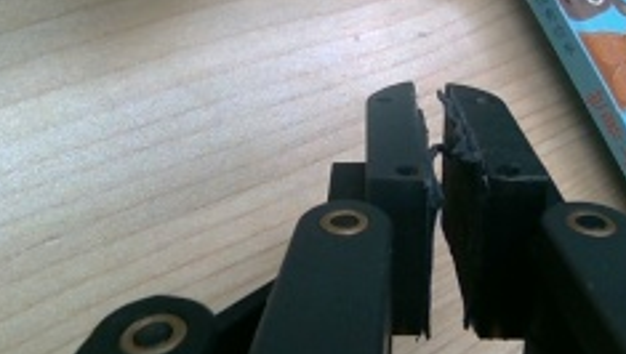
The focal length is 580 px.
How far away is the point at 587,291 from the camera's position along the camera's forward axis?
60mm

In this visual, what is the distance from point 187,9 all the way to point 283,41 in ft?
0.080

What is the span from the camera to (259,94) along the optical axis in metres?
0.143

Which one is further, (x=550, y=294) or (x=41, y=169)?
(x=41, y=169)

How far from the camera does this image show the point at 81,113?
132mm

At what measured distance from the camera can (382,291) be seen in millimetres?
62

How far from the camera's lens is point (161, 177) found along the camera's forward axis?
0.134 m

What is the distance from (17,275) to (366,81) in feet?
0.293

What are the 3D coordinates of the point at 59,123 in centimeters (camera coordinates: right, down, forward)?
(-5.4, -1.2, 13.1)

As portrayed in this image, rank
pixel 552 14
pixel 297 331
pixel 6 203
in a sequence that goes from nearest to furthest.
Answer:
pixel 297 331 → pixel 6 203 → pixel 552 14

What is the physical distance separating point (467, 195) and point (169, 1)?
9.3cm

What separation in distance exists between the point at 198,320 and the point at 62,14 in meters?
0.099

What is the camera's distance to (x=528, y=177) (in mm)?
76

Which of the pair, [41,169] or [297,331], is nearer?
[297,331]

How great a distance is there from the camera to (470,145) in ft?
0.284

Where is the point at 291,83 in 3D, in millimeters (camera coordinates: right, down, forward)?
(-5, -24, 145)

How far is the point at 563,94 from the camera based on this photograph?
0.165 metres

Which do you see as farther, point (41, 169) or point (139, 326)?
point (41, 169)

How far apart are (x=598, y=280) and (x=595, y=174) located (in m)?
0.114

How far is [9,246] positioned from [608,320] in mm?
113

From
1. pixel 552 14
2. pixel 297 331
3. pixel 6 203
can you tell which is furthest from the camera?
pixel 552 14

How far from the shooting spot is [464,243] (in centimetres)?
8.7

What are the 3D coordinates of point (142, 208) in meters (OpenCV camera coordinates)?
(-0.037, 0.007, 0.132)
